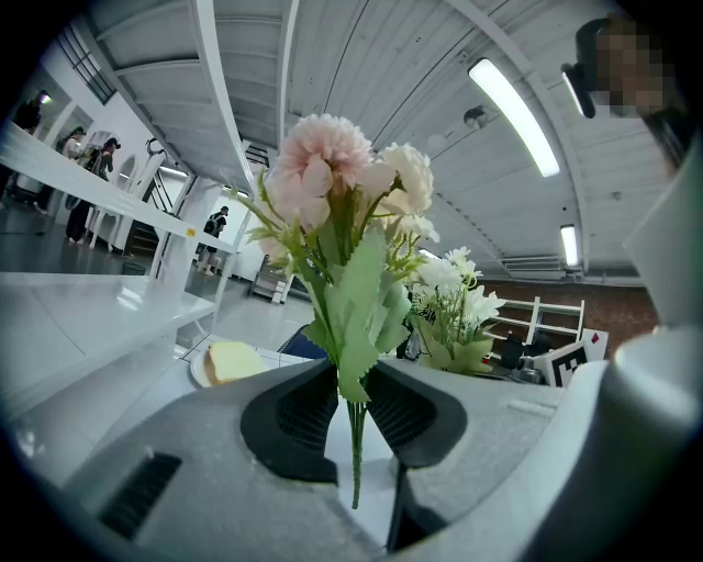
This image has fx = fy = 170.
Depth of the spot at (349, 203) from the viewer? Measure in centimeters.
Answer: The distance between the lens and the spot at (349, 203) is 9.5 centimeters.
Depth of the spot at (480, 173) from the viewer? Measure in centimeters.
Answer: The distance between the lens and the spot at (480, 173) is 164.8 centimeters.
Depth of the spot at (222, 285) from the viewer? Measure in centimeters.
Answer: The distance between the lens and the spot at (222, 285) is 101.6 centimeters.
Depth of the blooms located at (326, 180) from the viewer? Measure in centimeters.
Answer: The distance between the lens and the blooms located at (326, 180) is 8.8 centimeters.
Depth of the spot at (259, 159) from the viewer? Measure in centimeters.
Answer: The distance between the lens and the spot at (259, 159) is 317.9 centimeters.
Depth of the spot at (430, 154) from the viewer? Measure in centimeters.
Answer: The distance between the lens and the spot at (430, 154) is 171.8 centimeters.
